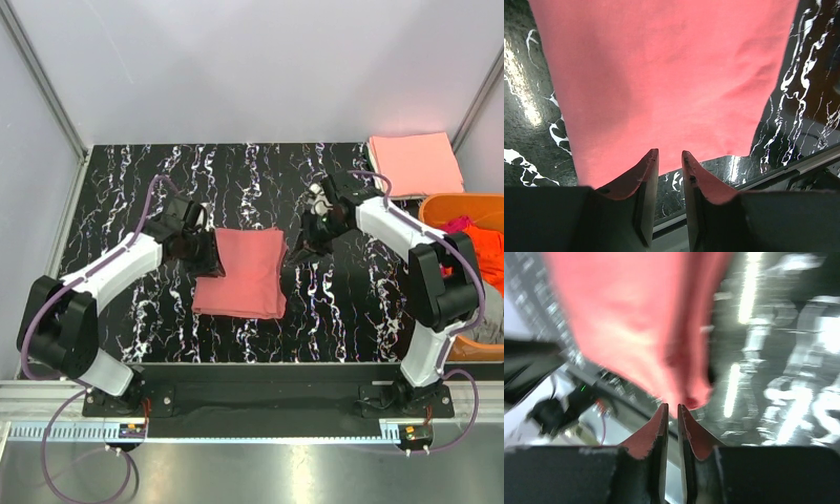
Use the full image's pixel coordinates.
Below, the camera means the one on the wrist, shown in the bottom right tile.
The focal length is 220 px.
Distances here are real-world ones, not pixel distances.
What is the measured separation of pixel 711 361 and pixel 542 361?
7.06 inches

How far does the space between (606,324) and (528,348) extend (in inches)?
3.39

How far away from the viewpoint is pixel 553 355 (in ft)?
0.765

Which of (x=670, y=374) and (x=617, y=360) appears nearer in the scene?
(x=670, y=374)

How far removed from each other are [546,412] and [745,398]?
17.56 inches

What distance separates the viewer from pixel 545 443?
0.485m

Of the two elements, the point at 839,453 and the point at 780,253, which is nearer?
the point at 839,453

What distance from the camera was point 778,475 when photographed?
0.101ft

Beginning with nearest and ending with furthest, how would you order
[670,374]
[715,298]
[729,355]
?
[715,298] < [729,355] < [670,374]

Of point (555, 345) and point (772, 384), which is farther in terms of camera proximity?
point (555, 345)

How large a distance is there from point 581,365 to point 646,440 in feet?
1.648

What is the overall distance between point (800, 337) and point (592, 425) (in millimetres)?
897

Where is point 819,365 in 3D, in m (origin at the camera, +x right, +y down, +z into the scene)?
(0.109, -0.009, 0.157)

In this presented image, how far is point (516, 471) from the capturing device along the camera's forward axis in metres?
0.032

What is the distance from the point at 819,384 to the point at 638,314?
16.8cm

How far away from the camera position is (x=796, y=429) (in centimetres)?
20.8

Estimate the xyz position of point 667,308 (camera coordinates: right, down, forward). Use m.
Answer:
(-0.004, -0.059, 0.182)

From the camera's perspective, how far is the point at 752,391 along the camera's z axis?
0.710 ft

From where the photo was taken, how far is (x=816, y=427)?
7.55 inches

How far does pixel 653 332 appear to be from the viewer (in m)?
0.213

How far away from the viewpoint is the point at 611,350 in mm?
299

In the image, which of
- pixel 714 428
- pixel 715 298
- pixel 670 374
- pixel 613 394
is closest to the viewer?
pixel 715 298

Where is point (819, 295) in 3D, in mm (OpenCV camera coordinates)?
(92, -51, 132)
